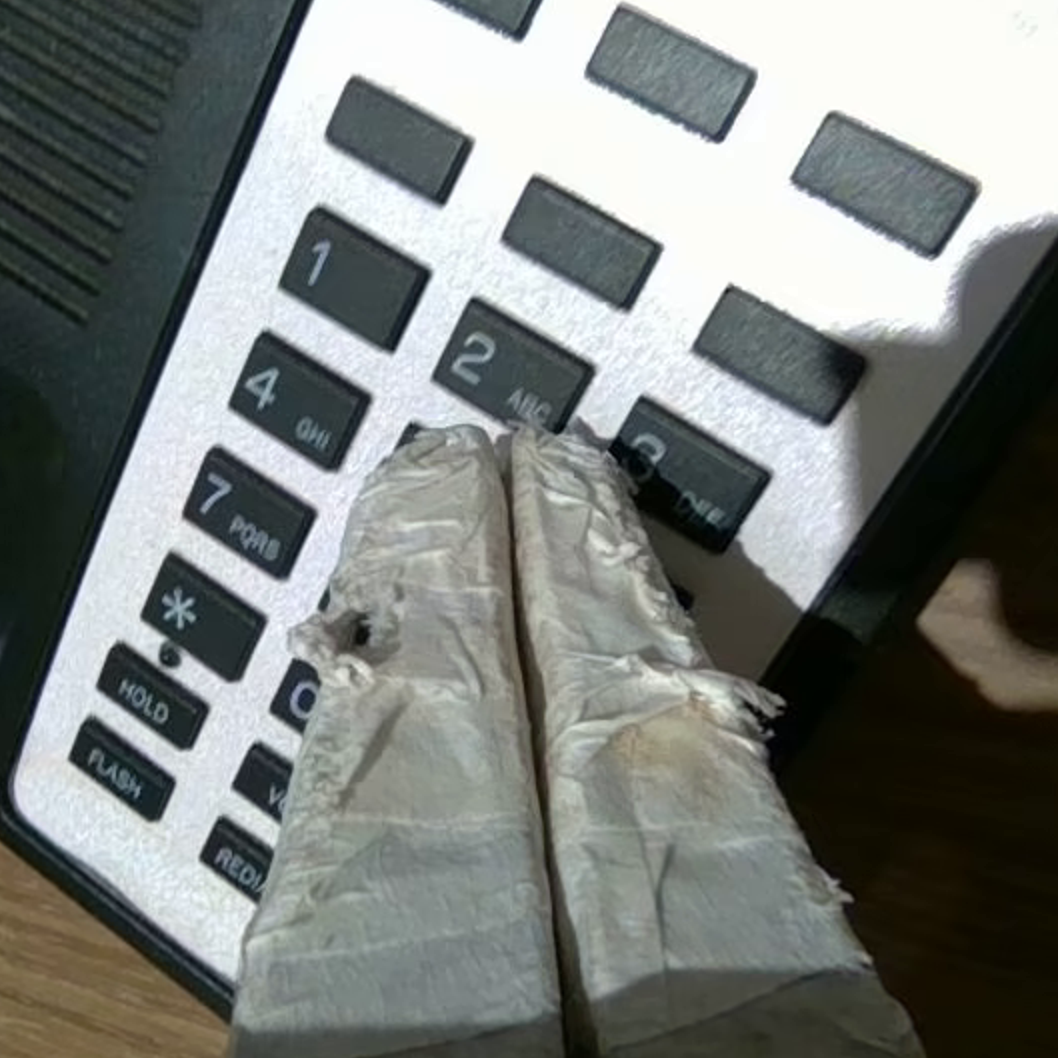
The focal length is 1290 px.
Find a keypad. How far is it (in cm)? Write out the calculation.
Pixel: (511, 369)
Edges: (451, 338), (573, 407)
Apparent size = √((573 − 451)² + (407 − 338)²) = 140 px
Physical size ≈ 1.4 cm
Distance = focal length × physical size / apparent size = 1290 × 1.4 / 140 = 12.9 cm
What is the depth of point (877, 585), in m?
0.119
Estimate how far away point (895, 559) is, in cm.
11.8
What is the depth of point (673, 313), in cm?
12.1
